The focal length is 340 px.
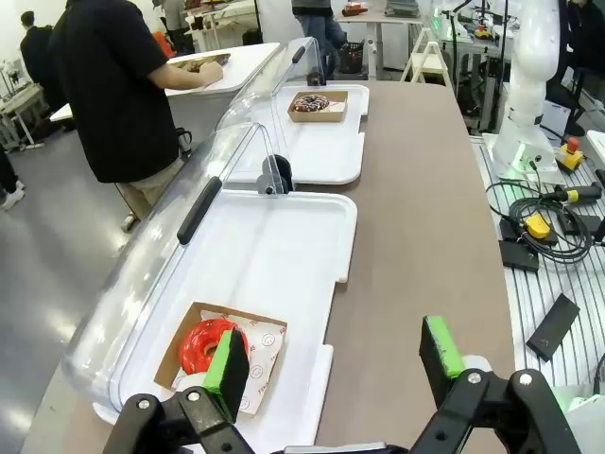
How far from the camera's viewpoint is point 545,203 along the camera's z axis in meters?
0.731

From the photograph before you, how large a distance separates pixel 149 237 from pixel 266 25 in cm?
286.0

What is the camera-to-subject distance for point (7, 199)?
8.116ft

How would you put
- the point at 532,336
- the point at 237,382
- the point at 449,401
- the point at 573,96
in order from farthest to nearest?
the point at 573,96 → the point at 532,336 → the point at 237,382 → the point at 449,401

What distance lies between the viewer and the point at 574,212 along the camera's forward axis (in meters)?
0.684

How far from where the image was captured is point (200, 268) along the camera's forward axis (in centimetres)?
53.9

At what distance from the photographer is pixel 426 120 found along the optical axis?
79.5 cm

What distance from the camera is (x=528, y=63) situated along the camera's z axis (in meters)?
0.629

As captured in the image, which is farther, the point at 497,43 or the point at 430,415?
the point at 497,43

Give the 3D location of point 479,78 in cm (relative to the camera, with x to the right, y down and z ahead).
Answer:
(142.2, -121.6, 229.2)

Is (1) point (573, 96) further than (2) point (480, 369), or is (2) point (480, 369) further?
(1) point (573, 96)

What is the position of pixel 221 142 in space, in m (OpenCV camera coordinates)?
(-0.112, -0.125, 0.461)

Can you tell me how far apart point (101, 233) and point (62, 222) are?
0.521m

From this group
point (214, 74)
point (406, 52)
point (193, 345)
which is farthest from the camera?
point (406, 52)

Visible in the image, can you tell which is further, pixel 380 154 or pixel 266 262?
pixel 380 154

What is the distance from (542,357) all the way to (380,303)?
354mm

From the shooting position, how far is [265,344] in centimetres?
42.2

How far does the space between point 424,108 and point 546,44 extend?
38.1cm

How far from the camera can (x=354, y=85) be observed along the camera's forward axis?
0.908 m

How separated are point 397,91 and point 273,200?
22.88 inches

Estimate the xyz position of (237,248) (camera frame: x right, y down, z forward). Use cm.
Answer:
(-10.6, 2.8, 56.1)

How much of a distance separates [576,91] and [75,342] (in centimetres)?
313.4

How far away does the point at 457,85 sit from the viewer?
196.0cm
